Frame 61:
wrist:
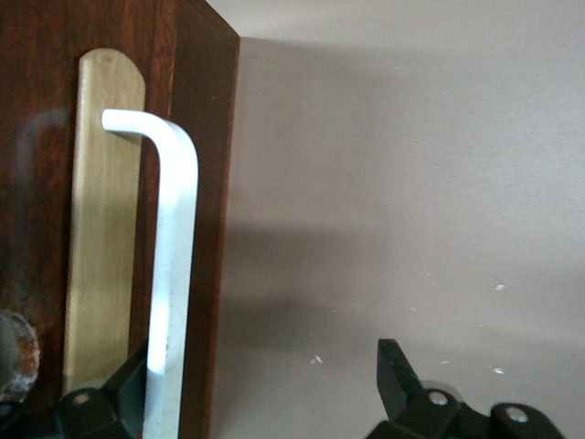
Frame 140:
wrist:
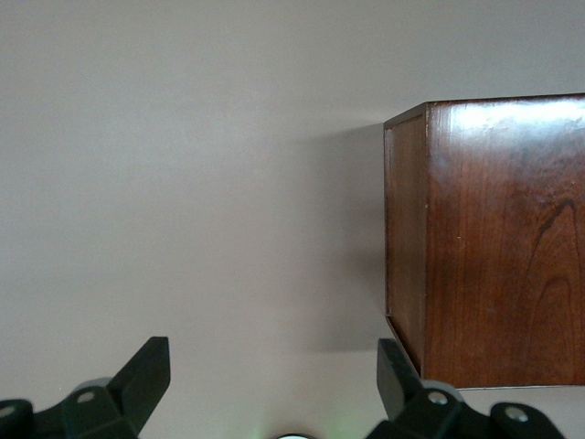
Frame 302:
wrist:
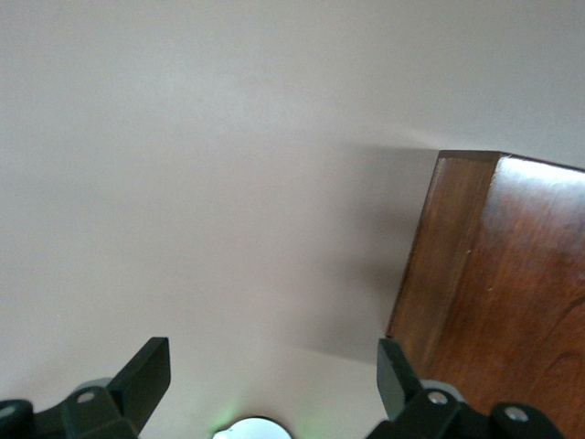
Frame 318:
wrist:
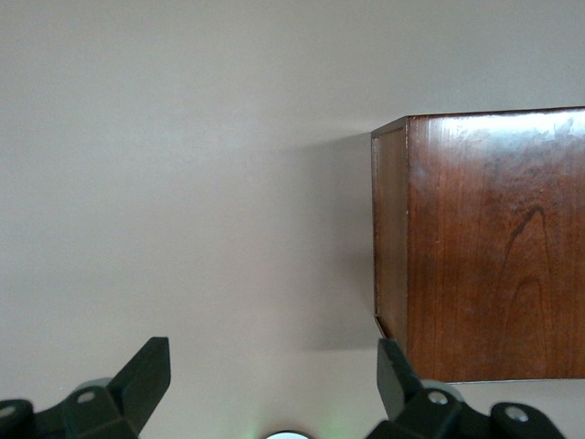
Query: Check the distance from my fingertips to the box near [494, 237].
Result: roughly 0.368 meters
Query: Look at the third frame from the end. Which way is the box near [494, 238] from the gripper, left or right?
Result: right
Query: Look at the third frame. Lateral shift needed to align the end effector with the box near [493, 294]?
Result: right: 0.237 meters
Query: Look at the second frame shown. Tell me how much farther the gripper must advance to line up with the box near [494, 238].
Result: roughly 0.239 meters
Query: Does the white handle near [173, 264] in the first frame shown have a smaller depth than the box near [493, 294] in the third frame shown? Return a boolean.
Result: true
